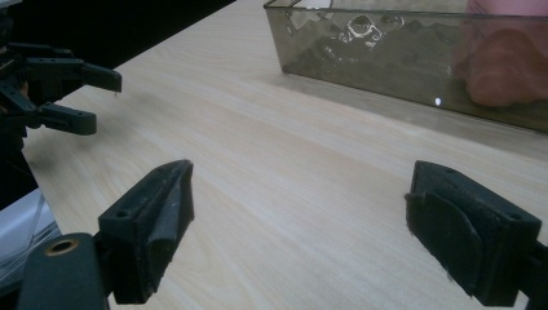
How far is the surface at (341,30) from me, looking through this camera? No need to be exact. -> It's 24 centimeters away.
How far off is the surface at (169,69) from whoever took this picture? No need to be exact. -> Somewhere near 43 centimeters.
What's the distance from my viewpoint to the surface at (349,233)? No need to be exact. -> 18 centimeters from the camera.
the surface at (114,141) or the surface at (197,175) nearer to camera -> The surface at (197,175), by the look of it.
